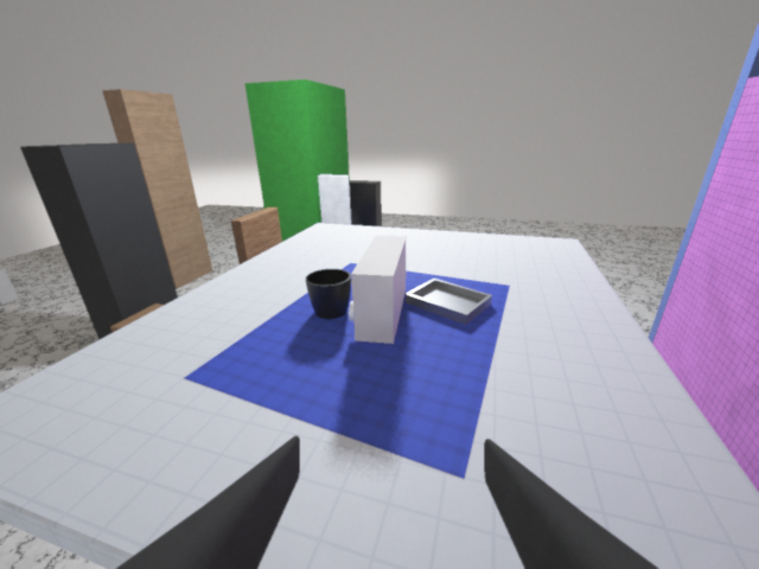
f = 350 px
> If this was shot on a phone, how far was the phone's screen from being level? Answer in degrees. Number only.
66
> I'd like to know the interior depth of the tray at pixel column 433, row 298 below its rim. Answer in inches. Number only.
0.4
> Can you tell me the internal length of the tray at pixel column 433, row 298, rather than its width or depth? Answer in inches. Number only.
3.3
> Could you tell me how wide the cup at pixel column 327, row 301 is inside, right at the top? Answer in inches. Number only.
2.1
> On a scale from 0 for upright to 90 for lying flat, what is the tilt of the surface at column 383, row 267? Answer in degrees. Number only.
90
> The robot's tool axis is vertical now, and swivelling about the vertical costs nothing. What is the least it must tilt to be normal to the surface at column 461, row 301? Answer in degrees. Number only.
1
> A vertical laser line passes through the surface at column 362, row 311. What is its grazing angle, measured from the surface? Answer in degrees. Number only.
0
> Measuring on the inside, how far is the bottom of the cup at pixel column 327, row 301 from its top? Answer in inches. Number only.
1.9
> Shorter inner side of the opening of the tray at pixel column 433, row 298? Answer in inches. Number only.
2.4
